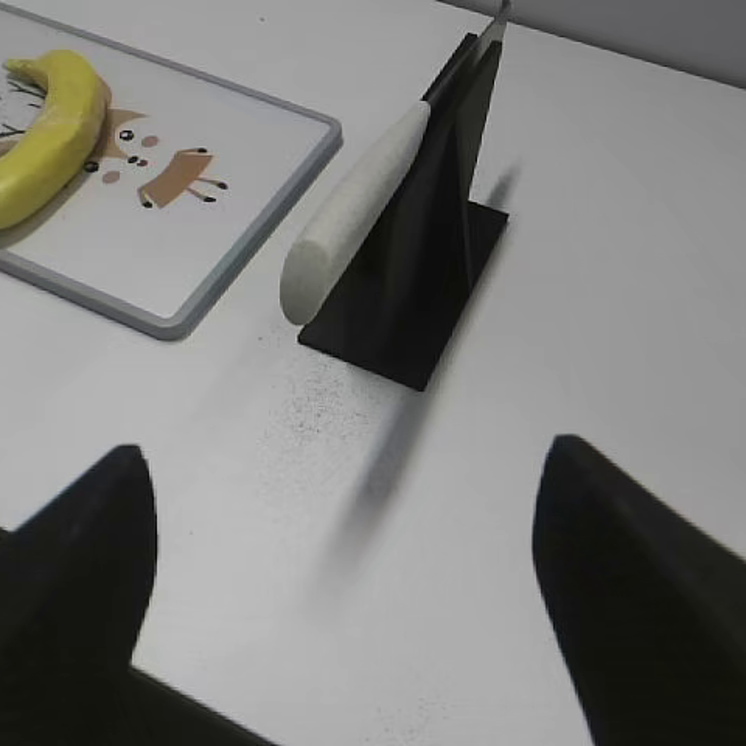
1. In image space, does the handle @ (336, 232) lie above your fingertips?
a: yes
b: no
a
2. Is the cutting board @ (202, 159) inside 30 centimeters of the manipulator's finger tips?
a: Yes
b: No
b
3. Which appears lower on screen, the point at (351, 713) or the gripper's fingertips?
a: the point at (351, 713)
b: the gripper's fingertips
a
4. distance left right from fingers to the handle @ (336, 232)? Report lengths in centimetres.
0.2 centimeters left
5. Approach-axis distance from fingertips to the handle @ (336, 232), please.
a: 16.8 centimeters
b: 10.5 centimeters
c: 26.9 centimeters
a
